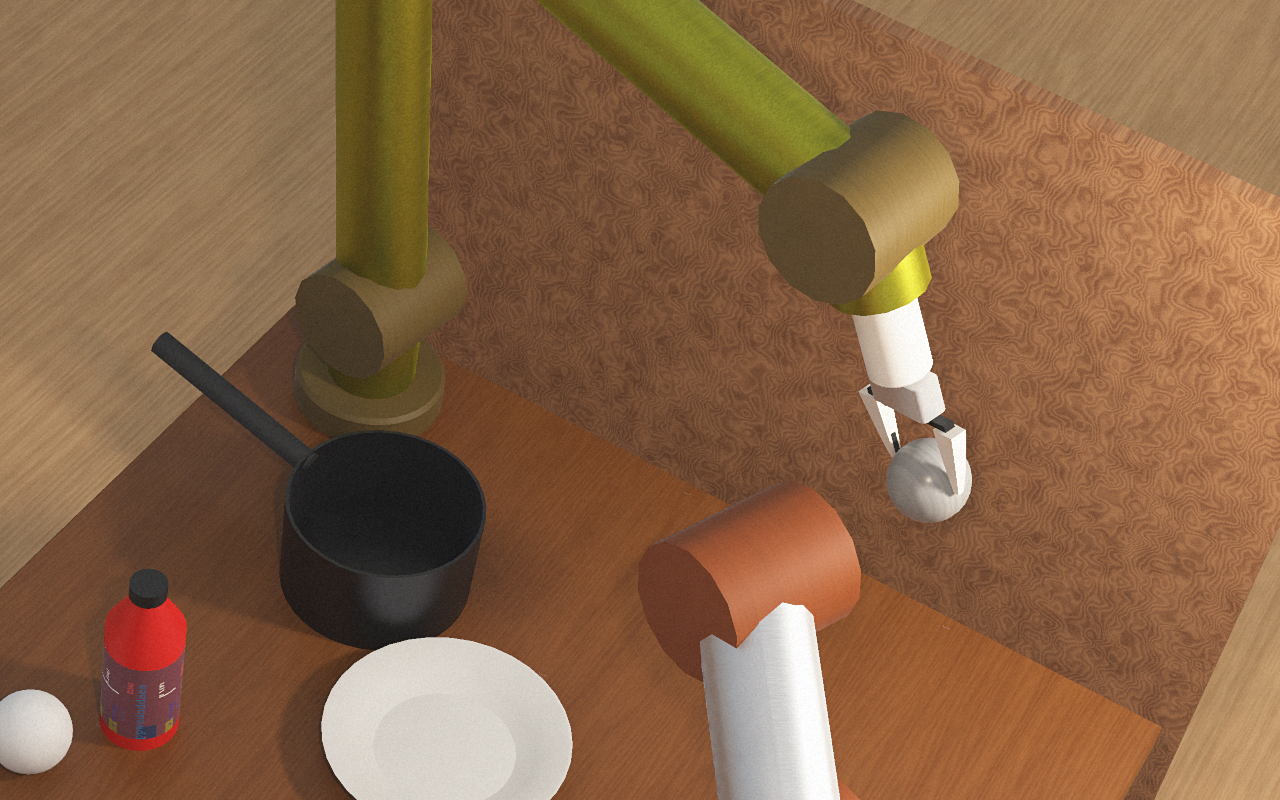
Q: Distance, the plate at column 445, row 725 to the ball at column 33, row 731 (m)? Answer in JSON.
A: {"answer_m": 0.34}
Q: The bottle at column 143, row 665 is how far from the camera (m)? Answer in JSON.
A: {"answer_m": 2.32}
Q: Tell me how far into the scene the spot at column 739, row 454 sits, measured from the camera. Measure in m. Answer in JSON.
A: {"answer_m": 2.89}
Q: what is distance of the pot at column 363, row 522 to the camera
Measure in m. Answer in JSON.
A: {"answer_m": 2.61}
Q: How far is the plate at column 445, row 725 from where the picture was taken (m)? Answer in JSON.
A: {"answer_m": 2.46}
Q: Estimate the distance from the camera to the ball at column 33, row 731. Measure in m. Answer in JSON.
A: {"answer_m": 2.32}
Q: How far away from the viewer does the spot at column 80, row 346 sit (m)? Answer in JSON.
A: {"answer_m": 3.62}
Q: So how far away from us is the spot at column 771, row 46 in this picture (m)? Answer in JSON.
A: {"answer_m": 2.58}
